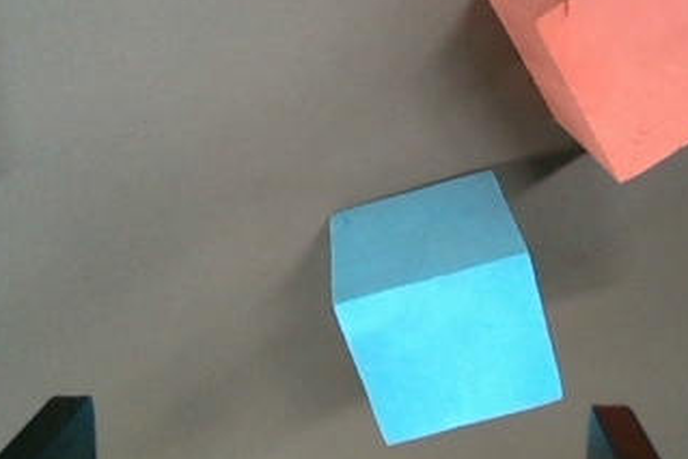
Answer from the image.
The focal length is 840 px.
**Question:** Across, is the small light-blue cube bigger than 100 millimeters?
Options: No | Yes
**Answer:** No

